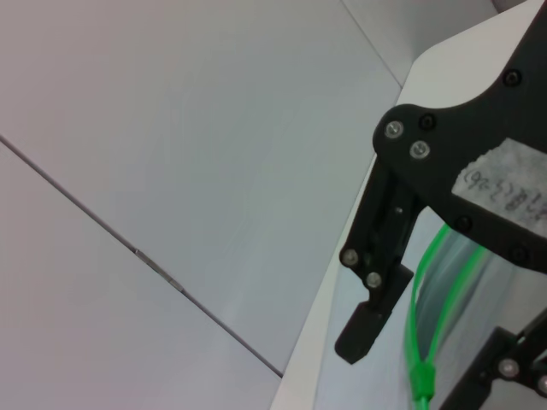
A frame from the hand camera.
> What distance is pixel (219,172) from the camera at (mm)?
approximately 429 millimeters
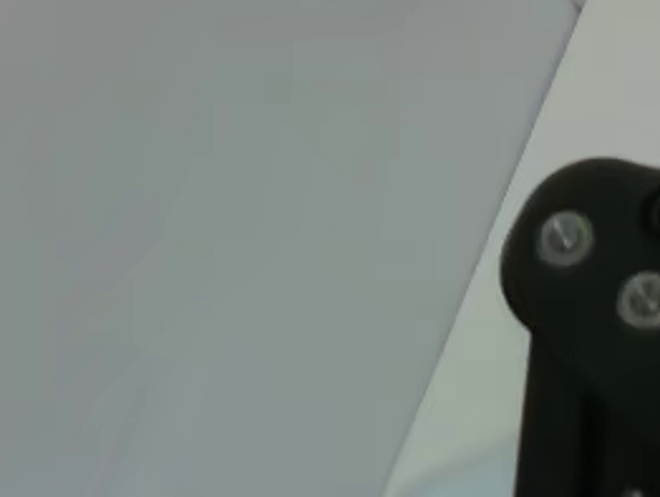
> What distance is pixel (134,46) from the camera at (mm)?
approximately 471 millimeters
